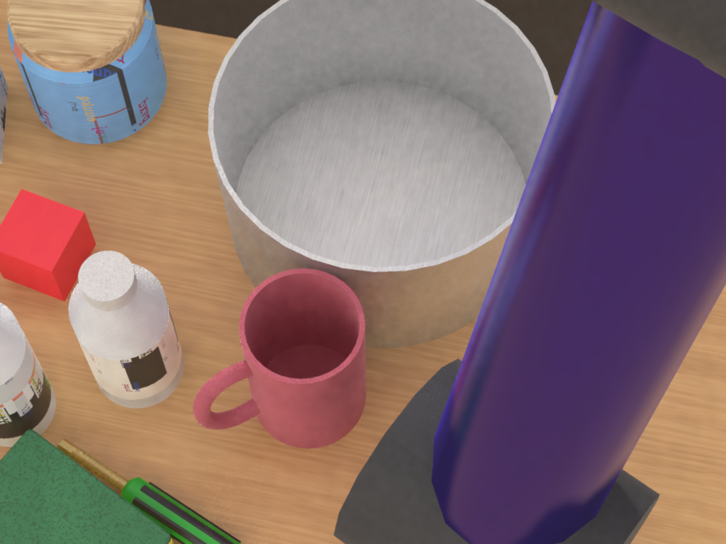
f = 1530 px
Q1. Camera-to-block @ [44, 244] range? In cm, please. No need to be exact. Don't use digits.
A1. ninety-two centimetres

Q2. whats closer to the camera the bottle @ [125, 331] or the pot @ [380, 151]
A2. the bottle

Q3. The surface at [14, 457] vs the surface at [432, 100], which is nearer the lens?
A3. the surface at [14, 457]

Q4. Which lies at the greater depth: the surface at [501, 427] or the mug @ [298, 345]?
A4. the mug @ [298, 345]

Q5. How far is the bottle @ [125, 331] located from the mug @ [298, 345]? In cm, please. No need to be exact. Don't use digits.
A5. thirteen centimetres

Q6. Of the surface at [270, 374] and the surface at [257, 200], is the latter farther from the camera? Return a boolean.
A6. true

